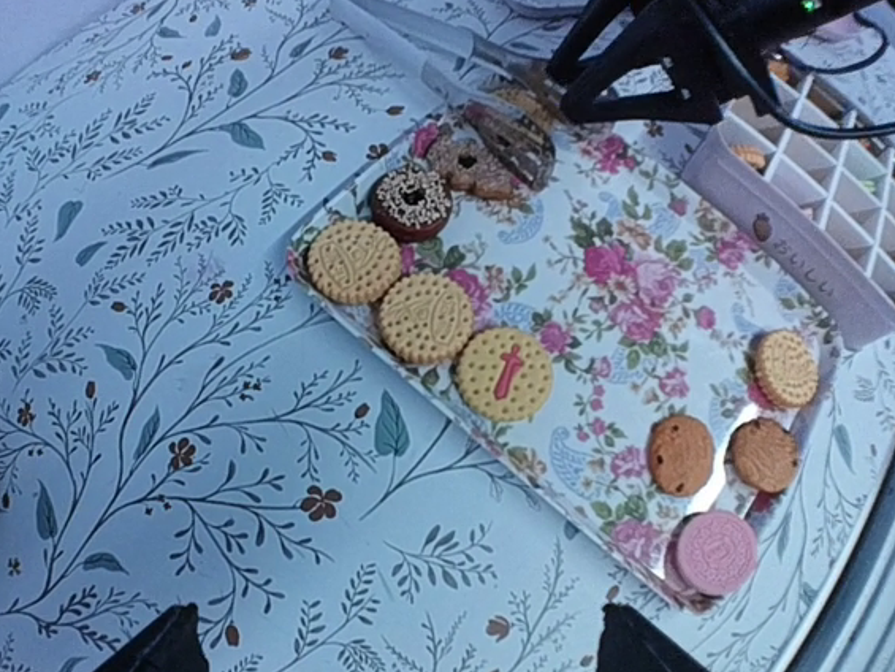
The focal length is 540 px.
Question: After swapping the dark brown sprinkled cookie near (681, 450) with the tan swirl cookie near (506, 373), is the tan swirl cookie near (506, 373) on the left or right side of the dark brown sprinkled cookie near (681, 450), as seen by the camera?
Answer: Right.

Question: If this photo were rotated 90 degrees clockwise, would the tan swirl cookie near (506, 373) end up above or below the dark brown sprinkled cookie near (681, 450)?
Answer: Above.

